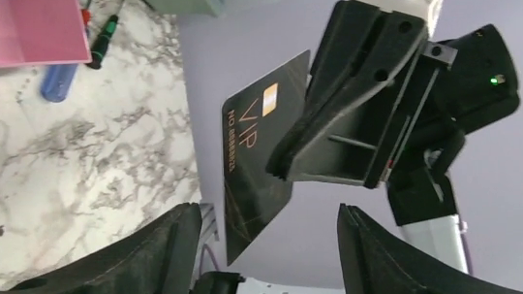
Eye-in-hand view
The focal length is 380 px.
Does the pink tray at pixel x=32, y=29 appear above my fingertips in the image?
yes

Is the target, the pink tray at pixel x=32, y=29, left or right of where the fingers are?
left

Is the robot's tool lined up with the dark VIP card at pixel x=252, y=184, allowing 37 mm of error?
yes

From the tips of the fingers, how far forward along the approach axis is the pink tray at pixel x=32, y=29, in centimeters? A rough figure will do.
24 cm

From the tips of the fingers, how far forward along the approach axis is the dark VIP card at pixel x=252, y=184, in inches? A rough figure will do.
1 in

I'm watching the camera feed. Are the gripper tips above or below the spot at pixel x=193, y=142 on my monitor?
below

